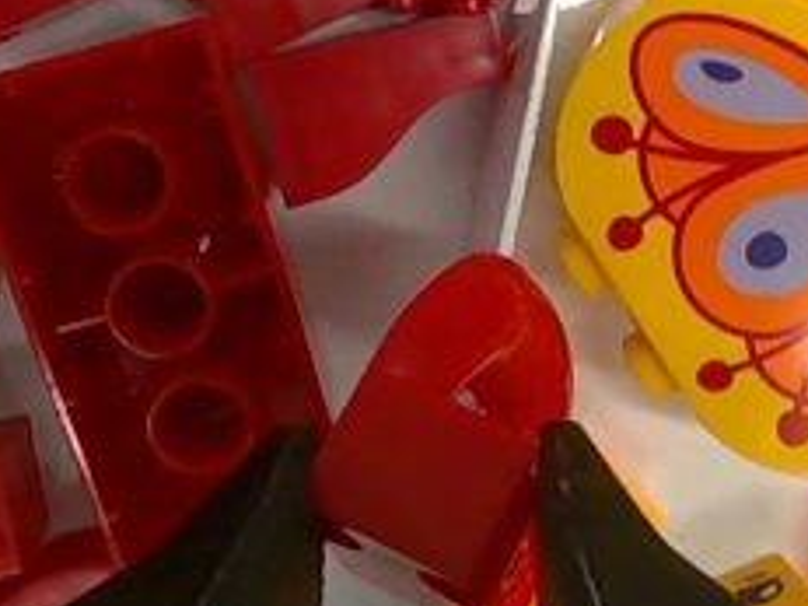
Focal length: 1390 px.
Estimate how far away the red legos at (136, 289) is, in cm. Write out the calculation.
True size ≈ 3.2 cm
Edge pixels: (27, 329), (277, 238)
Size in the image = √((277 - 27)² + (329 - 238)²) = 266 px
Distance = focal length · true size / size in the image = 1390 · 3.2 / 266 = 16.7 cm
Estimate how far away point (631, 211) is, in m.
0.165
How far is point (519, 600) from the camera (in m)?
0.141
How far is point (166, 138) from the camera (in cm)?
16.2
